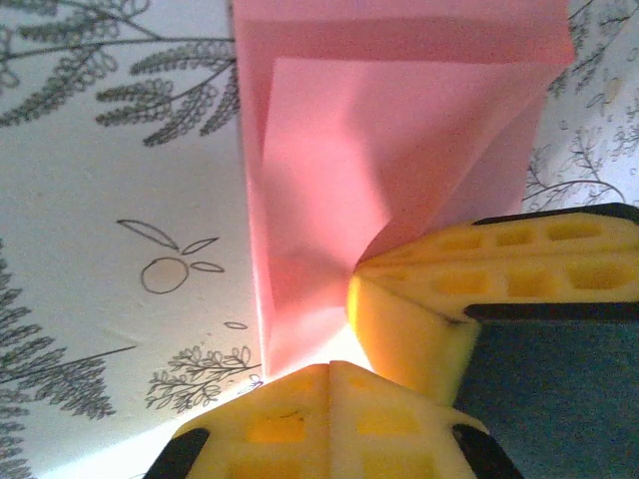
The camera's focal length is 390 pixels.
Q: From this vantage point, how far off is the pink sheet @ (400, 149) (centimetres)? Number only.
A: 9.2
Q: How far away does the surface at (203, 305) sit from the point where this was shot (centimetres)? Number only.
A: 8.2
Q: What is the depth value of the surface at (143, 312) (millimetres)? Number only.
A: 75
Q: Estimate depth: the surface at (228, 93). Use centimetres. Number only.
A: 6.8
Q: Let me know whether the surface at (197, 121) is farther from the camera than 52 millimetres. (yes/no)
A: Yes
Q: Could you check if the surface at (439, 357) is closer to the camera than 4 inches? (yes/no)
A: Yes
